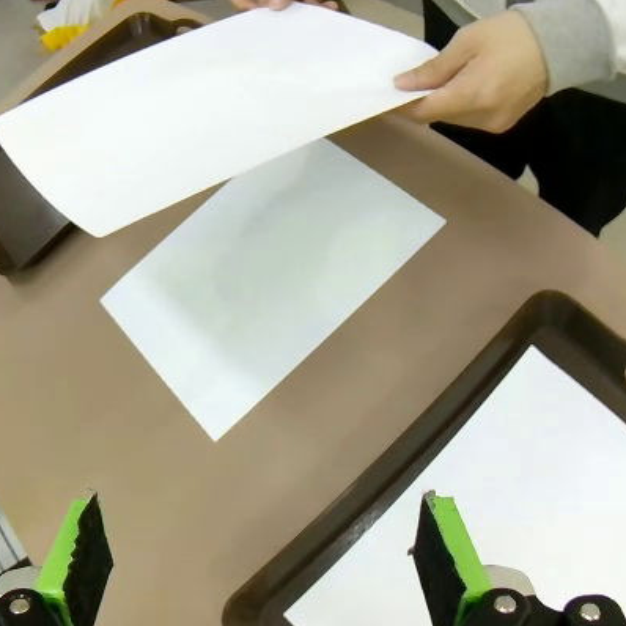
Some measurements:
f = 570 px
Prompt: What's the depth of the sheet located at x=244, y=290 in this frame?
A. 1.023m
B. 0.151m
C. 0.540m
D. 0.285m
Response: C

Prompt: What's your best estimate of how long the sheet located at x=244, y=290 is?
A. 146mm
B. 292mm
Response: B

